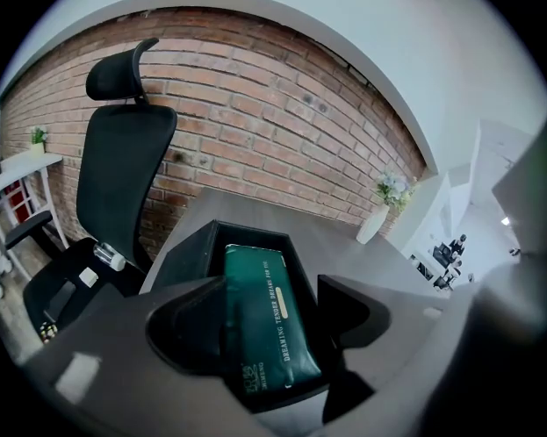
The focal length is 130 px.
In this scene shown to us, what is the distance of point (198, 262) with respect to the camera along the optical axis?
12.8 cm

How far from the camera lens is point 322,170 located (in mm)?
523

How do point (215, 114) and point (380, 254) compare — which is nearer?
point (215, 114)

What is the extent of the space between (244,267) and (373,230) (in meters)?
0.601

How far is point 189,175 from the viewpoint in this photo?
418 millimetres

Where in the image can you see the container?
(185, 248)

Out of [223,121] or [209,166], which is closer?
[223,121]

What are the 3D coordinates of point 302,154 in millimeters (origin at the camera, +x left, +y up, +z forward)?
(-112, 248, 470)

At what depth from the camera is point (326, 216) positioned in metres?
0.659

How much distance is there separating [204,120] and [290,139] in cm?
30.2

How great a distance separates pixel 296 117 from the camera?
15.43 inches

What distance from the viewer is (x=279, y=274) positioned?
0.151m

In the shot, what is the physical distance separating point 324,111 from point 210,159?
45.4cm

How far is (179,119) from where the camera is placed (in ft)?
1.026

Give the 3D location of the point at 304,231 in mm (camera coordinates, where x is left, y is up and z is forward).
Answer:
(-108, -45, 455)

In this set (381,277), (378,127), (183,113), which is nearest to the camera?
(183,113)

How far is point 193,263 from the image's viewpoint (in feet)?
0.401

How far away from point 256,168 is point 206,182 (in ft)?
0.632

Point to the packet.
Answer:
(264,345)
